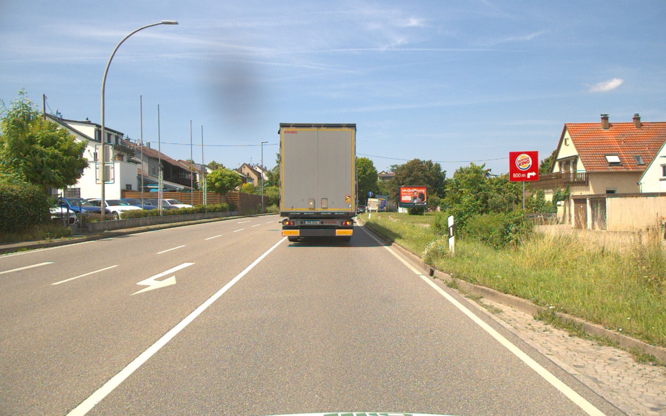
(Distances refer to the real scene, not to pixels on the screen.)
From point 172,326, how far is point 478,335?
3745 mm

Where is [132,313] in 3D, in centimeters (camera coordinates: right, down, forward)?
(-274, 138, 770)

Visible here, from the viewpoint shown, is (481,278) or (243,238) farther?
(243,238)

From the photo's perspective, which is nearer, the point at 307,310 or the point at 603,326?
the point at 603,326

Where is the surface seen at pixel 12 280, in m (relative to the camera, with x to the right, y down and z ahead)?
(-6.23, 1.34, 10.98)

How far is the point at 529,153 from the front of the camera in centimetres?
1982

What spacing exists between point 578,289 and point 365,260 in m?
7.18

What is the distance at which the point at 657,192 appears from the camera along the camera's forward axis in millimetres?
38315

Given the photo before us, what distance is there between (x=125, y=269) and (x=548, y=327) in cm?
917

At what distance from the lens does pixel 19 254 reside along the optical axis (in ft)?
53.9

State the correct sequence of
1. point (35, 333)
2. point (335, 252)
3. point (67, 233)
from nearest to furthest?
point (35, 333) → point (335, 252) → point (67, 233)

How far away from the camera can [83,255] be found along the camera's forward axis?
16.0 metres

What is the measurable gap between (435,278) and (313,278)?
8.13ft

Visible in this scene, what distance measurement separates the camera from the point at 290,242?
2100cm

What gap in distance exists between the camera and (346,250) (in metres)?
18.0

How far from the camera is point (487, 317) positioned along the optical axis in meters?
7.64

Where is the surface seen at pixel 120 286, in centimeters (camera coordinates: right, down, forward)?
(-378, 134, 1008)

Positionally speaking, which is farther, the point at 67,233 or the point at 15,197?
the point at 67,233

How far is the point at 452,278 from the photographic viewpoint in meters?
10.8

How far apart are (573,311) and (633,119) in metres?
55.6

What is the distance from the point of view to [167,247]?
18.4m

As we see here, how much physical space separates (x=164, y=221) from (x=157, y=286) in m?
25.7

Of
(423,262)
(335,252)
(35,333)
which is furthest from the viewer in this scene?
(335,252)
